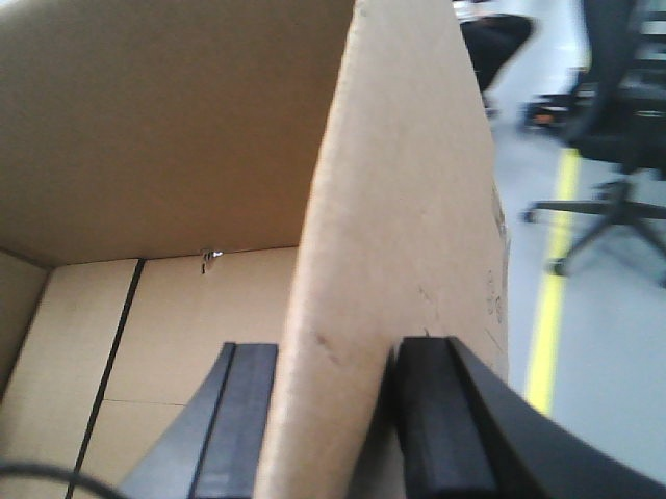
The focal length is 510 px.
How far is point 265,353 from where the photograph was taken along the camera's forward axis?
92mm

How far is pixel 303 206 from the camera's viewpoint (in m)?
0.331

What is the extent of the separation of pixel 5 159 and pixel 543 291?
1.380 metres

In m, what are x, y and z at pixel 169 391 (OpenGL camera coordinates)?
(-0.115, -0.113, -0.363)

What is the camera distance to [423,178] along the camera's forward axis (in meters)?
0.138

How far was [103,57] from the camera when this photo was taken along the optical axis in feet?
0.677

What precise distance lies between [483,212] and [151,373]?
0.914 ft

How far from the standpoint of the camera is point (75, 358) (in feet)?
1.327

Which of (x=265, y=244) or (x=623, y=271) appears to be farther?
(x=623, y=271)

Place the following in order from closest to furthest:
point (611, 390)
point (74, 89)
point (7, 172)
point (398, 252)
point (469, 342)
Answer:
point (398, 252) < point (469, 342) < point (74, 89) < point (7, 172) < point (611, 390)

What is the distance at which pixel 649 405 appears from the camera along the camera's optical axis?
1.143 m

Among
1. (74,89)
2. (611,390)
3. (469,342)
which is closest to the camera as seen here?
(469,342)

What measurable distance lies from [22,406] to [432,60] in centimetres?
41.5

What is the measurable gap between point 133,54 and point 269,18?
6.0cm

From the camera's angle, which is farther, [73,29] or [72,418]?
[72,418]

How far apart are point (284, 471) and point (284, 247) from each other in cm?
29.8

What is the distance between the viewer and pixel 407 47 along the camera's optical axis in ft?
0.435

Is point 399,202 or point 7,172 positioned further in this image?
point 7,172

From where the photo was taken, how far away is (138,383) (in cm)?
37.9

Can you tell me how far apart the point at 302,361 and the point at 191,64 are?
15.9 cm

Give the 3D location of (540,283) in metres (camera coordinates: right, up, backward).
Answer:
(0.587, -0.142, -1.430)

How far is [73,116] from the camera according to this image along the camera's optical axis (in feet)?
0.843

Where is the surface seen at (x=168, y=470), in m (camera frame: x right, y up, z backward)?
(-0.023, -0.033, -0.072)
